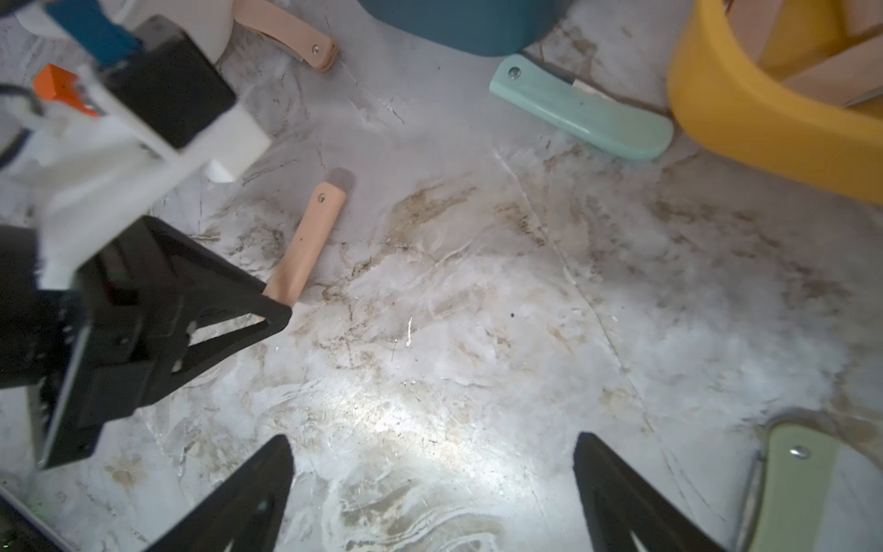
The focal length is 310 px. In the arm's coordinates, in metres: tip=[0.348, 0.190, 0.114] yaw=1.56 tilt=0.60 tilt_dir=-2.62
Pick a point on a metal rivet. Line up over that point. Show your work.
Metal rivet: pixel (798, 451)
Where the gripper would land: (489, 372)
Error right in the picture ≈ 0.138 m
Error up in the picture ≈ -0.021 m
Picture right, in the arm's axes = (cos(yaw), sin(yaw)) = (cos(1.56), sin(1.56)) = (0.011, 1.000)
Picture up, in the arm's axes = (-sin(yaw), cos(yaw)) = (-1.000, 0.011)
Move = error right * picture right + error up * picture up = 0.138 * (0.011, 1.000) + (-0.021) * (-1.000, 0.011) = (0.023, 0.138) m
New position = tip + move = (0.348, 0.190) + (0.023, 0.138) = (0.371, 0.328) m
Length of the move = sqrt(0.023^2 + 0.138^2) = 0.140 m
Already lined up (within 0.02 m)? 0.140 >= 0.02, so no
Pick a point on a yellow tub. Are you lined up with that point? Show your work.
Yellow tub: pixel (795, 140)
Where the gripper would land: (489, 372)
Error right in the picture ≈ 0.113 m
Error up in the picture ≈ 0.095 m
Picture right, in the arm's axes = (cos(yaw), sin(yaw)) = (cos(1.56), sin(1.56)) = (0.011, 1.000)
Picture up, in the arm's axes = (-sin(yaw), cos(yaw)) = (-1.000, 0.011)
Move = error right * picture right + error up * picture up = 0.113 * (0.011, 1.000) + 0.095 * (-1.000, 0.011) = (-0.094, 0.114) m
New position = tip + move = (0.348, 0.190) + (-0.094, 0.114) = (0.254, 0.304) m
Length of the move = sqrt((-0.094)^2 + 0.114^2) = 0.148 m
Lined up (within 0.02 m)? 0.148 >= 0.02, so no
